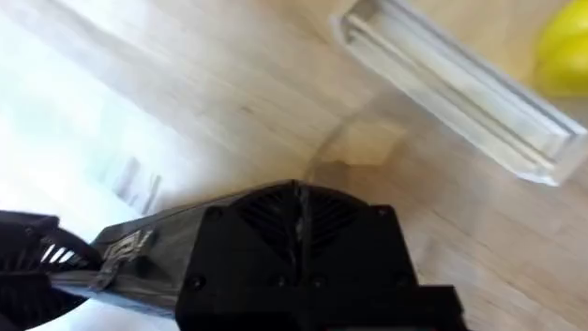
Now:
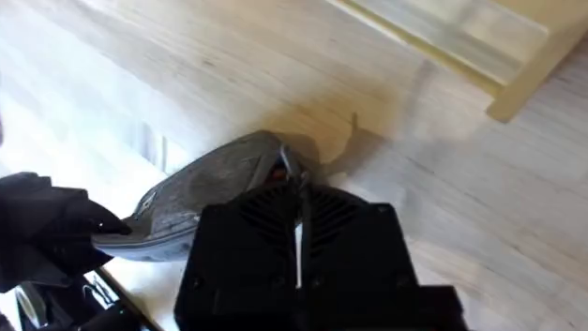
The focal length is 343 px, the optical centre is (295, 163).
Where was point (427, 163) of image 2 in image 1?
[449, 216]
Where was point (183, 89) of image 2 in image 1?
[205, 129]
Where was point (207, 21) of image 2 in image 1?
[254, 72]
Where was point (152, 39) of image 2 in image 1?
[177, 76]
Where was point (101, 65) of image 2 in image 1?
[89, 88]
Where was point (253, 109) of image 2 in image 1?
[290, 157]
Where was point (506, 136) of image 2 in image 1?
[508, 200]
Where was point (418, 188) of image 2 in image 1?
[440, 236]
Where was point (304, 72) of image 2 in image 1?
[350, 133]
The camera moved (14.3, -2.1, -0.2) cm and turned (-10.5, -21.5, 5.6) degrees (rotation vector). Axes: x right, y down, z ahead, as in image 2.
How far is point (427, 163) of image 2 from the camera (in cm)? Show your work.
In image 1: (449, 216)
Lens distortion: small
Corrected for the turn = (449, 216) rotated by (10.5, 21.5, -5.6) degrees = (647, 131)
Shift in x = 647 − 427 = 220 px
Pixels from centre = 647 − 295 = 352 px
Depth = (focal length × move right − pixels from centre × move ahead) / shift = (343 × 14.3 − 352 × (-0.2)) / 220 = (4904.9 − (-70.4)) / 220 = 4975.3 / 220 = 22.6 cm
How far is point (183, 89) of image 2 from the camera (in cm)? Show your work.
In image 1: (205, 129)
Lens distortion: small
Corrected for the turn = (205, 129) rotated by (10.5, 21.5, -5.6) degrees = (329, 68)
Shift in x = 329 − 183 = 146 px
Pixels from centre = 329 − 295 = 34 px
Depth = (focal length × move right − pixels from centre × move ahead) / shift = (343 × 14.3 − 34 × (-0.2)) / 146 = (4904.9 − (-6.8)) / 146 = 4911.7 / 146 = 33.6 cm
